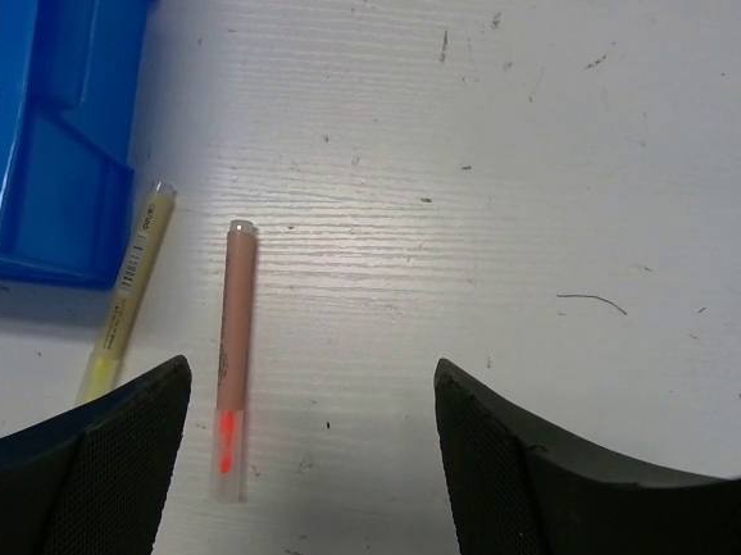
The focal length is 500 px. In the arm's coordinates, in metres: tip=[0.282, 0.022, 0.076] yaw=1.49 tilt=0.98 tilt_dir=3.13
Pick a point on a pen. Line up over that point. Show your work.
Pen: pixel (241, 249)
Going straight down, the gripper lands at: (331, 367)
Offset right in the picture ≈ -0.038 m
Offset up in the picture ≈ 0.049 m
Picture right, in the arm's axes = (cos(yaw), sin(yaw)) = (cos(1.49), sin(1.49)) = (0.081, 0.997)
Picture up, in the arm's axes = (-sin(yaw), cos(yaw)) = (-0.997, 0.081)
Move = offset right × picture right + offset up × picture up = -0.038 × (0.081, 0.997) + 0.049 × (-0.997, 0.081) = (-0.052, -0.034) m
Target = tip + move = (0.282, 0.022) + (-0.052, -0.034) = (0.230, -0.012) m
Length of the move = √((-0.052)² + (-0.034)²) = 0.062 m
Already lined up (within 0.02 m)? 0.062 ≥ 0.02, so no
